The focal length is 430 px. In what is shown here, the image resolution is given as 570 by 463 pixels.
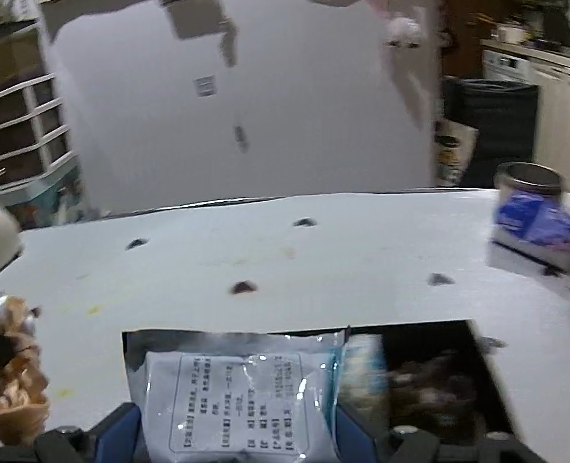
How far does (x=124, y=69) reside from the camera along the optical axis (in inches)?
46.44

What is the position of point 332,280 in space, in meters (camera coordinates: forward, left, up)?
(0.499, -0.056, -0.057)

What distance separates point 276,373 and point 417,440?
0.065 m

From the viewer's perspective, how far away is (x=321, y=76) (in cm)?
119.3

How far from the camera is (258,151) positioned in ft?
4.277

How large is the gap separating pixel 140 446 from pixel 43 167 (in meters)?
1.199

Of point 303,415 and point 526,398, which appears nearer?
point 303,415

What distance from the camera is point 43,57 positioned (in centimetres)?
111.8

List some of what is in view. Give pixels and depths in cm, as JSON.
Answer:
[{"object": "black bin", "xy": [482, 360], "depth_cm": 28.3}, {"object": "blue tissue pack", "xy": [537, 223], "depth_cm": 48.6}, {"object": "metal tin", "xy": [528, 180], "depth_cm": 57.5}, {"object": "pale blue printed packet", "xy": [242, 400], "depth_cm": 13.3}]

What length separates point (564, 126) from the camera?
78.07 inches

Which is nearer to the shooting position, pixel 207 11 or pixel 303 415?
pixel 303 415

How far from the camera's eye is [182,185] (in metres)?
1.351

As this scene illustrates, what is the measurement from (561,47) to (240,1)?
2.356 meters

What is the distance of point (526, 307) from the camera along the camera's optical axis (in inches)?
16.58

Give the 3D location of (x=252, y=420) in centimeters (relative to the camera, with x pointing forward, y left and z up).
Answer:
(12.8, 1.0, -6.1)

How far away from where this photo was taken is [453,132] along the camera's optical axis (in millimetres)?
1306

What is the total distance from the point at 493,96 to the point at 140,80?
1106 mm

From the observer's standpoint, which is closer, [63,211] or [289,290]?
[289,290]
